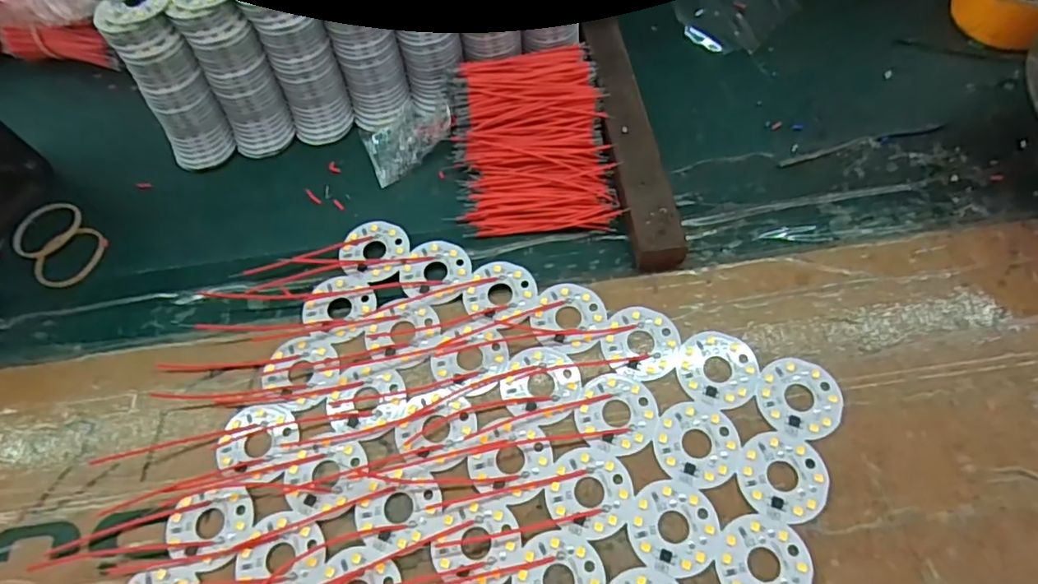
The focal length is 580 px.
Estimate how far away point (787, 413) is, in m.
0.216
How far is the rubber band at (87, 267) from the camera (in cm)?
27.1
